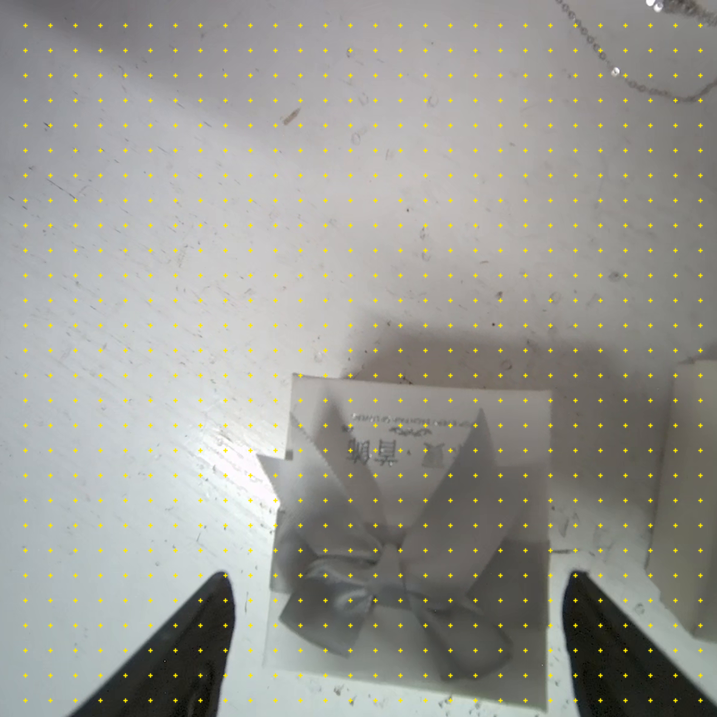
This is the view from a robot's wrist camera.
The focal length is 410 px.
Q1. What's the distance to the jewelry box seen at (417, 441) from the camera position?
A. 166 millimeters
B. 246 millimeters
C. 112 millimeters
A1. C

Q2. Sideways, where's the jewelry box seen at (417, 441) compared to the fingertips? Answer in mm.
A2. Right: 4 millimeters

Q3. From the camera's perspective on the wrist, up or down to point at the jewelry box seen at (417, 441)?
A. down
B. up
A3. B

